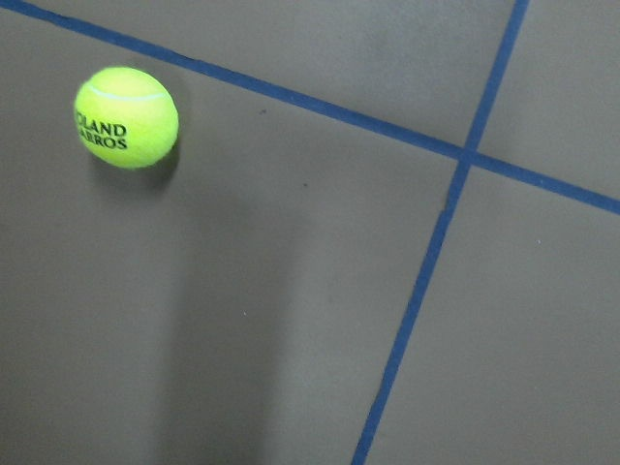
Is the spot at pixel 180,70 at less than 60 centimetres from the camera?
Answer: yes
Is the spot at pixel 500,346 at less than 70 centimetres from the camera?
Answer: yes
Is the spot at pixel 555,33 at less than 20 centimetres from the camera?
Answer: no
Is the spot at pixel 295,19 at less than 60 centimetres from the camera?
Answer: yes
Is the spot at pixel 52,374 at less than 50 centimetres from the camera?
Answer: yes
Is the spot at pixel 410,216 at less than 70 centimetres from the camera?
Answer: yes
